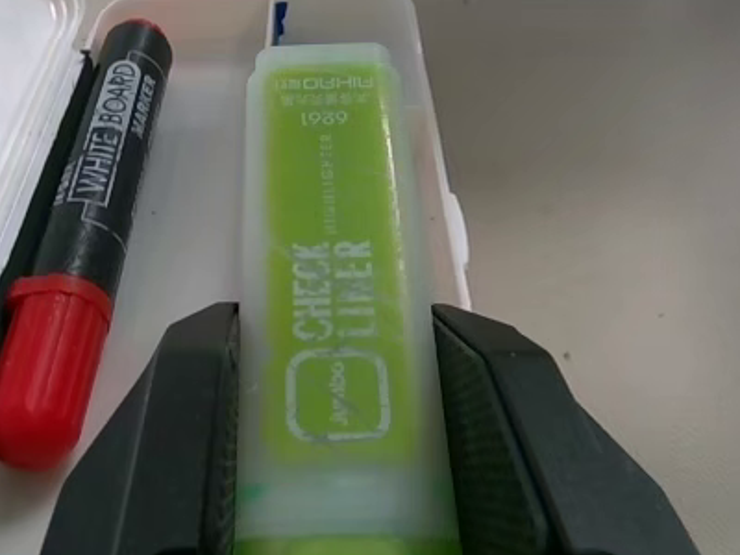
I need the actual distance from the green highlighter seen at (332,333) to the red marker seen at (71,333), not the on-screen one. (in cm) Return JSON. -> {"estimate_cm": 5.6}
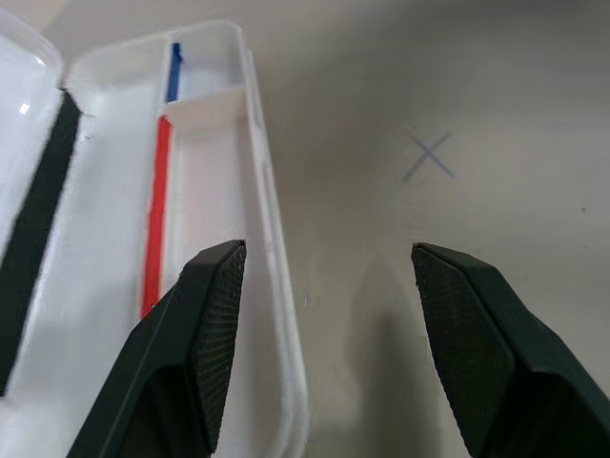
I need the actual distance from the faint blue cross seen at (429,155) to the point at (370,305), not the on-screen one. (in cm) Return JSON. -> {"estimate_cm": 6.8}
